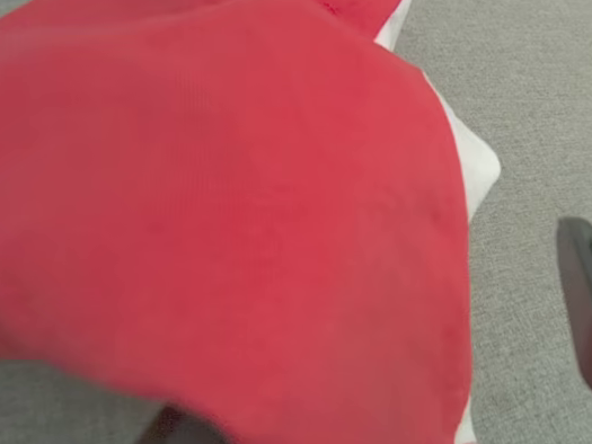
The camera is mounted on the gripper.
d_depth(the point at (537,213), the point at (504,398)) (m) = 0.05
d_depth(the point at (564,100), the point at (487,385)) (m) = 0.10
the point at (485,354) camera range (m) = 0.19
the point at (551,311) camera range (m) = 0.21
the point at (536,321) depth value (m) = 0.20
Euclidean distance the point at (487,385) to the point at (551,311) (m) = 0.05
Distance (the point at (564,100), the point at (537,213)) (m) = 0.09
